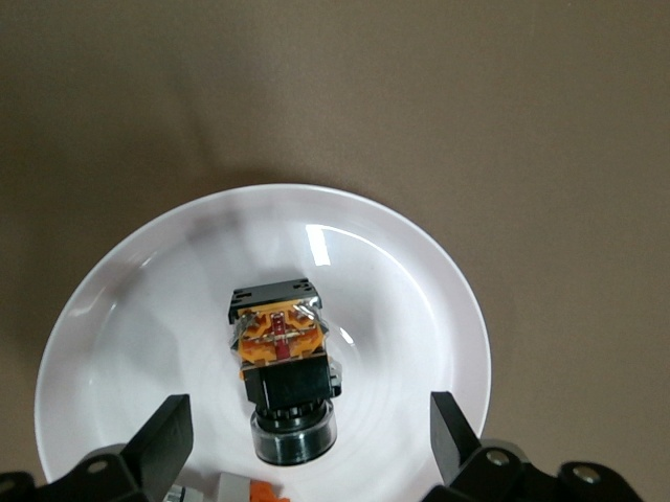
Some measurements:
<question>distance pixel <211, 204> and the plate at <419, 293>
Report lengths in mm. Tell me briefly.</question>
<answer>97 millimetres or so.</answer>
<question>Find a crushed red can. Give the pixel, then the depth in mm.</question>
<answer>The camera can't see the crushed red can from here.</answer>
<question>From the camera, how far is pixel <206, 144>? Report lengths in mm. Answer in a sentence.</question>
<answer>I'd estimate 159 millimetres.</answer>
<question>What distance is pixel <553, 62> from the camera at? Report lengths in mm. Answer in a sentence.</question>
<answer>Pixel <553, 62> sits about 184 millimetres away.</answer>
